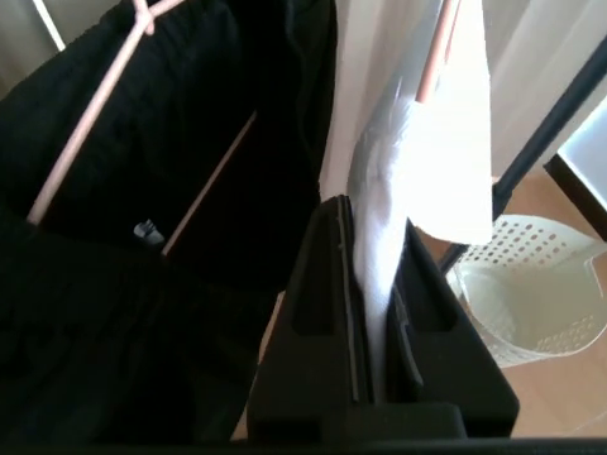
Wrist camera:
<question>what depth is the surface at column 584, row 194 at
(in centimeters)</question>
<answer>It's roughly 131.9 cm from the lens.</answer>
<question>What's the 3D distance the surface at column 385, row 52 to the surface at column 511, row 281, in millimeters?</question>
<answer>I'd say 833 mm.</answer>
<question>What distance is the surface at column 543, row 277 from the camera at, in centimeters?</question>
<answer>111.1 cm, roughly.</answer>
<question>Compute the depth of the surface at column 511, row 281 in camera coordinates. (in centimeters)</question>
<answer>118.5 cm or so.</answer>
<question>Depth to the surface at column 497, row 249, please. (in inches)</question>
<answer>The surface at column 497, row 249 sits about 45.5 in away.</answer>
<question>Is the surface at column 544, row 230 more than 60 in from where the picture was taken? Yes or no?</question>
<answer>No.</answer>
